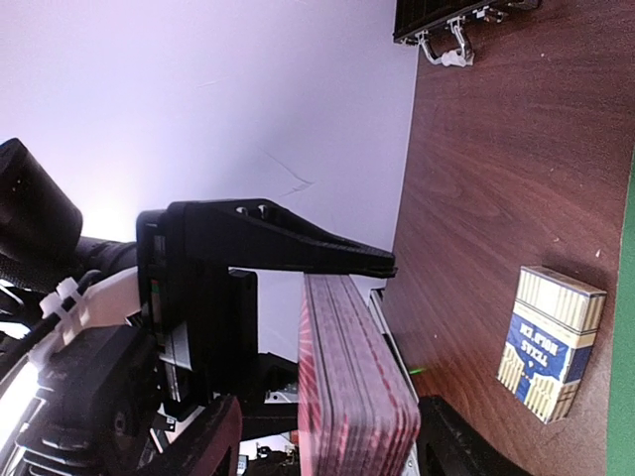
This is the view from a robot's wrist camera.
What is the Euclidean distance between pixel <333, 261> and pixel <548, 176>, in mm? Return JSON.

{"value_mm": 186}

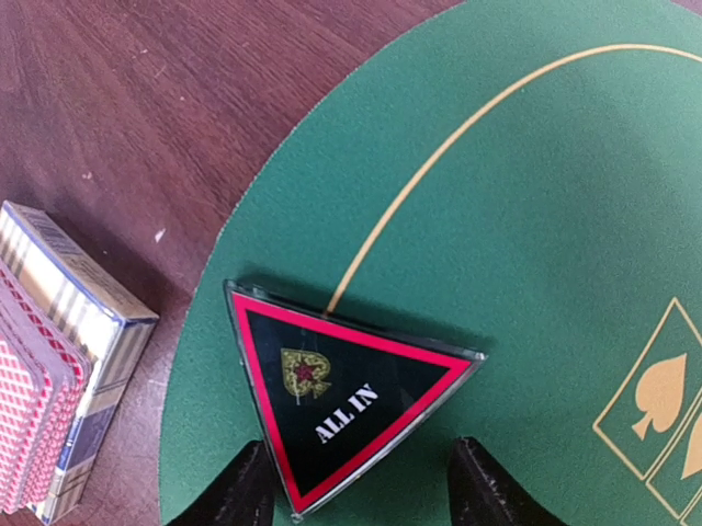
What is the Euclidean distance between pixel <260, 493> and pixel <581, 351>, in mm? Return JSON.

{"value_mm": 97}

